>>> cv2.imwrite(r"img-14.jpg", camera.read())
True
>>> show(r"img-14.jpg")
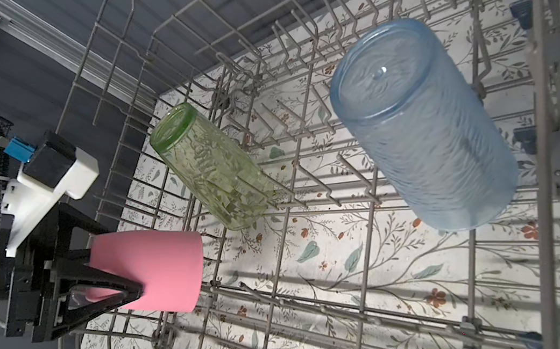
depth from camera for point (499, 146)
24 cm

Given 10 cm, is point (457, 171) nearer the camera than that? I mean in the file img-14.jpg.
nope

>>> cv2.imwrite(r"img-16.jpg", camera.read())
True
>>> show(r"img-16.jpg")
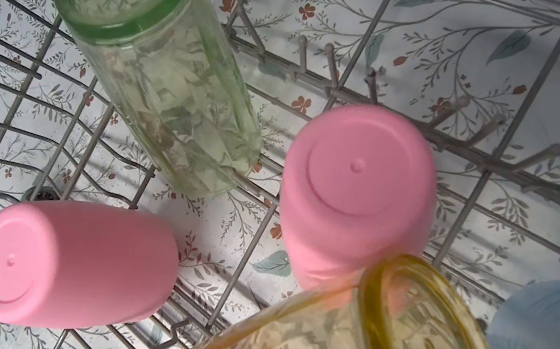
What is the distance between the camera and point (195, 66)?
17 cm

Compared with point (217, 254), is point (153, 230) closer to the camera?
yep

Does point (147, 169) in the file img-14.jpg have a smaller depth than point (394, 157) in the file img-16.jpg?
nope

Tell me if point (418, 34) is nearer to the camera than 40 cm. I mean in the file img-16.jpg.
yep

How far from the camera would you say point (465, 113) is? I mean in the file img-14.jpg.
21 cm

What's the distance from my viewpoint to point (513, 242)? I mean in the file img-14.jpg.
29 cm

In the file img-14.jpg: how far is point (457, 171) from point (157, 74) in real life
81 cm

